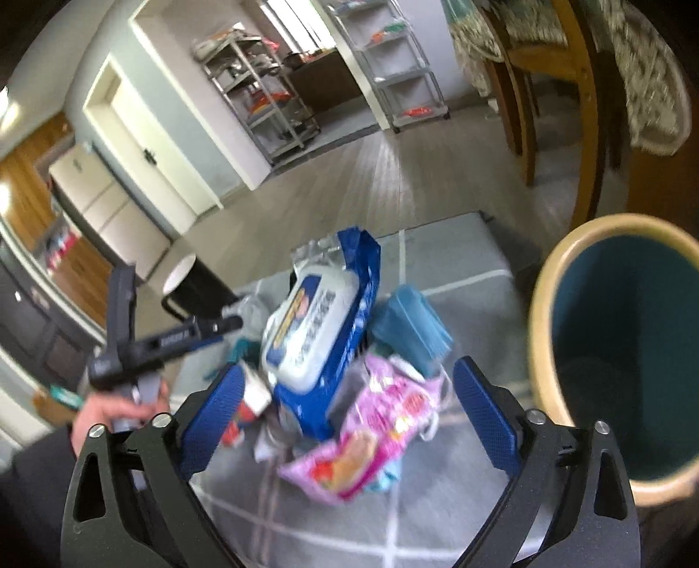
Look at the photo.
Check whether the distance from the camera to the spot at <474, 230> is below 10cm.

no

Tell me if the spot at <500, 339> is nearer to the camera than 10cm.

no

The spot at <449, 358> is how far from the camera? Tell me briefly.

The depth of the spot at <449, 358> is 21.7cm.

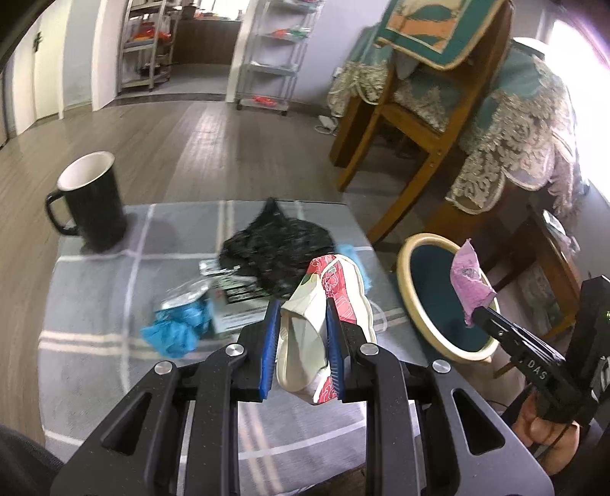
Check whether the distance from the camera to the spot at <159, 178> is below 100cm.

yes

Tell me if the spot at <181, 67> is nearer to the camera than 150cm.

no

The spot at <190, 172> is how far from the camera? Tell me briefly.

The depth of the spot at <190, 172> is 76.2cm.

